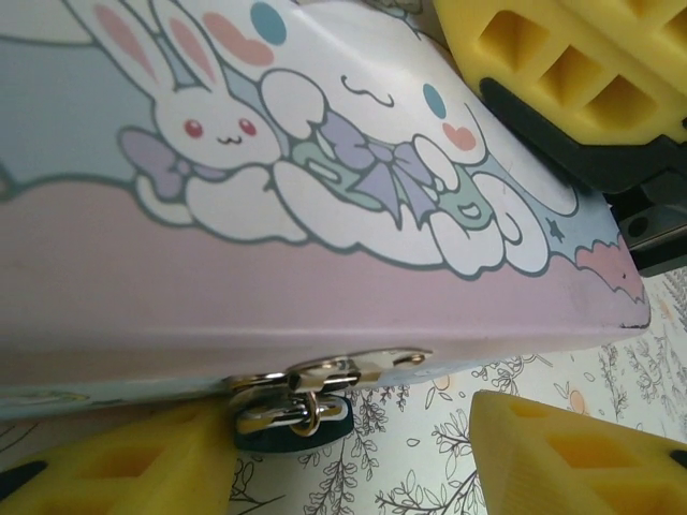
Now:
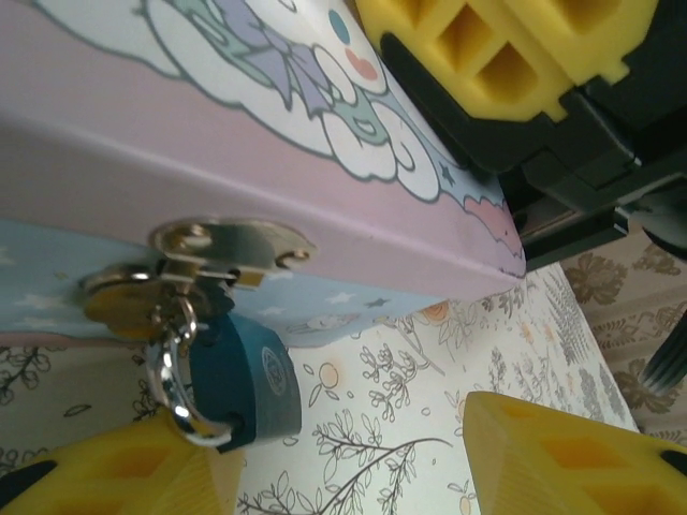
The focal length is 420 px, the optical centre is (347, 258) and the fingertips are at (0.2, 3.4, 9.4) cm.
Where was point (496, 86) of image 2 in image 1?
[608, 113]
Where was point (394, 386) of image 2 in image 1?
[503, 382]
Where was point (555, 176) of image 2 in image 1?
[680, 194]
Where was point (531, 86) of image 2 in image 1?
[649, 111]
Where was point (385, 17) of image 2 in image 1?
[483, 64]
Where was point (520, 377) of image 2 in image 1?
[634, 360]
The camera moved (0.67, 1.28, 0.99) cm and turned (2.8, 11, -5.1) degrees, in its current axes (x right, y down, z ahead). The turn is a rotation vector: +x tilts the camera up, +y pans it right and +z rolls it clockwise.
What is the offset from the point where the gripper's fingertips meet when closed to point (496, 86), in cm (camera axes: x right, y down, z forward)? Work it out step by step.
Same point in image 1: (608, 113)
Lens distortion: small
With the camera's turn undone = (608, 113) rotated by (-2.8, -11, 5.1) degrees = (514, 166)
Parallax in y = 166 - 86 = 80 px
Pixels from centre = 166 - 258 = -92 px
Depth = (focal length × move down - pixels from centre × move ahead) / parallax = (420 × 1.28 - (-92) × 0.99) / 80 = (537.6 - (-91.08)) / 80 = 628.68 / 80 = 7.9 cm
Right of the camera = (x - centre x) × depth / focal length = (496 - 347) × 7.9 / 420 = 2.8 cm
Down from the camera = (y - centre y) × depth / focal length = (86 - 258) × 7.9 / 420 = -3.2 cm
From the fingertips = (right, down, depth) - fingertips = (2.8, -3.2, 7.9) - (0.2, 3.4, 9.4) = (2.6, -6.6, -1.5) cm
Between the fingers? no
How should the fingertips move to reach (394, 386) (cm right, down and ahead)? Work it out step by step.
Same point in image 1: (503, 382)
Lens distortion: small
With the camera's turn undone = (503, 382) rotated by (-2.8, -11, 5.1) degrees = (406, 408)
Parallax in y = 408 - 386 = 22 px
Pixels from centre = 408 - 258 = 150 px
Depth = (focal length × move down - pixels from centre × move ahead) / parallax = (420 × 1.28 - 150 × 0.99) / 22 = (537.6 - 148.5) / 22 = 389.1 / 22 = 17.7 cm
Right of the camera = (x - centre x) × depth / focal length = (394 - 347) × 17.7 / 420 = 2.0 cm
Down from the camera = (y - centre y) × depth / focal length = (386 - 258) × 17.7 / 420 = 5.4 cm
From the fingertips = (right, down, depth) - fingertips = (2.0, 5.4, 17.7) - (0.2, 3.4, 9.4) = (1.8, 2.0, 8.3) cm
Between the fingers? no
